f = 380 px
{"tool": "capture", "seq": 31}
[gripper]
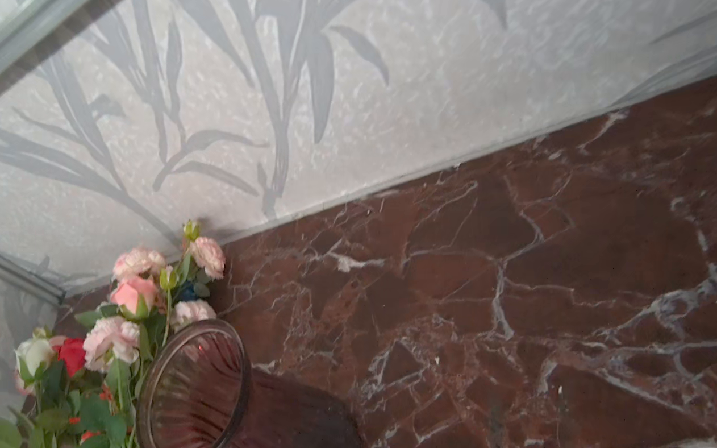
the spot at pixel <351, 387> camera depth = 42.8 cm
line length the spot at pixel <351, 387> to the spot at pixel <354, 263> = 15.2 cm
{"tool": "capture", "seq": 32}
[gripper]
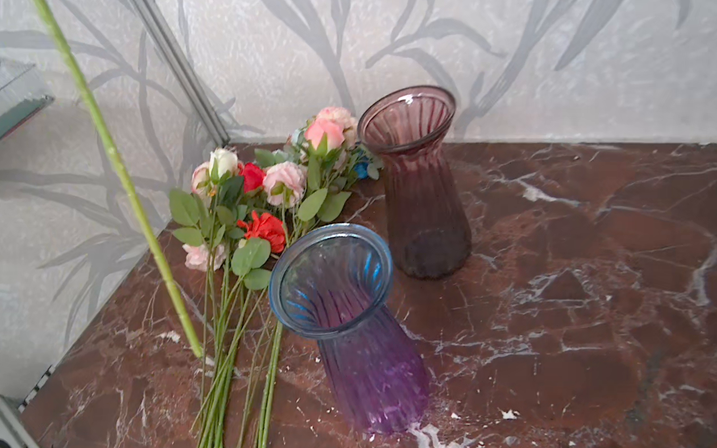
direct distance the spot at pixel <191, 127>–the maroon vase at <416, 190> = 70.6 cm
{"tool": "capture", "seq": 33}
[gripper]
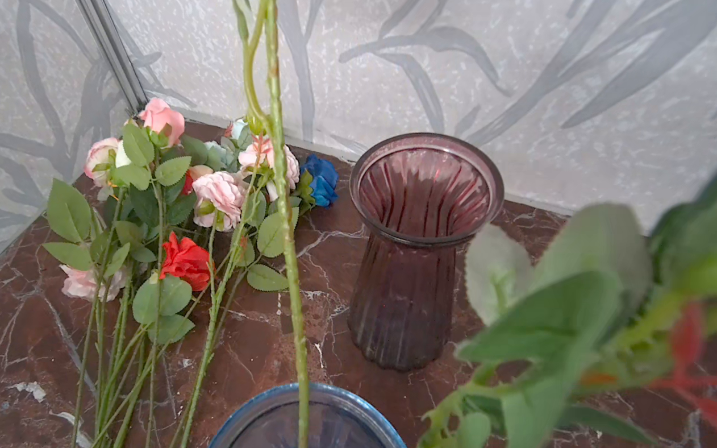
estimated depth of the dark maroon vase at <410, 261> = 29.3 cm
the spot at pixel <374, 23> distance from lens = 50.0 cm
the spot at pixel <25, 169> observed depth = 57.0 cm
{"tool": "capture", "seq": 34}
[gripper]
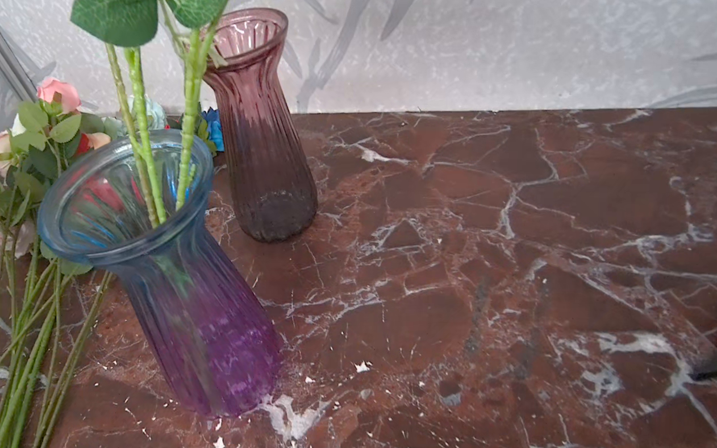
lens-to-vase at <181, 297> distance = 21.8 cm
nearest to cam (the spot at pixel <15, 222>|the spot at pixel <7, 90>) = The spot at pixel <15, 222>
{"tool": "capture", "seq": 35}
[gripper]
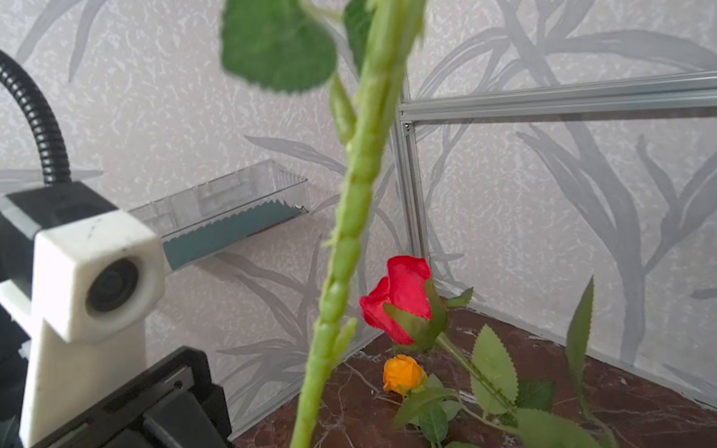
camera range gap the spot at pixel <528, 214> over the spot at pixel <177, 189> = 15.2 cm
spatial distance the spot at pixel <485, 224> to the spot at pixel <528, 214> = 8.6 cm
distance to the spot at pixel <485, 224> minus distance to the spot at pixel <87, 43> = 33.2 cm
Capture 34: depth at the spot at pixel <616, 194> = 49.2 cm
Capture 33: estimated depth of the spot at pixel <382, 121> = 58.9 cm
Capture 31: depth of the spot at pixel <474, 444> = 36.5 cm
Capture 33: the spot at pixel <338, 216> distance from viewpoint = 54.0 cm
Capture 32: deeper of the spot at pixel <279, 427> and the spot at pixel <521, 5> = The spot at pixel <521, 5>
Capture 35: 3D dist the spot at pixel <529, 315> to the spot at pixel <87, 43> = 87.0 cm
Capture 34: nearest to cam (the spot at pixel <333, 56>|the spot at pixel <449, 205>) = The spot at pixel <449, 205>
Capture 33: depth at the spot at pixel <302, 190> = 50.9 cm
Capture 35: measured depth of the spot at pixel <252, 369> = 74.1 cm
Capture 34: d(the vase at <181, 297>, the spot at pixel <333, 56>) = 49.1 cm
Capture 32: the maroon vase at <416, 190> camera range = 45.0 cm
